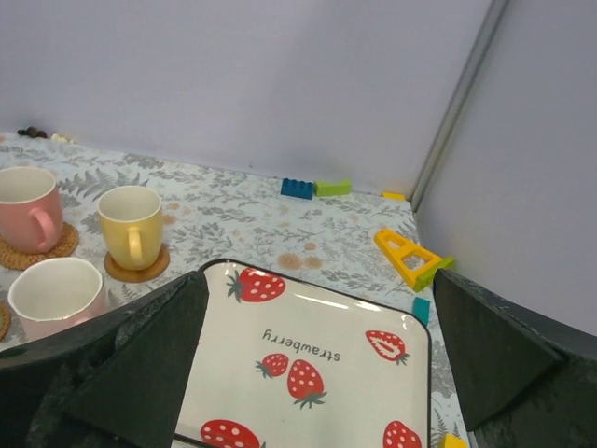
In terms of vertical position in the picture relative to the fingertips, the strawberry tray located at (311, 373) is further down.
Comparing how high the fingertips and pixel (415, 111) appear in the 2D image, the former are lower.
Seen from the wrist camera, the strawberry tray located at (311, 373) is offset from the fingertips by 1.3 centimetres to the left.
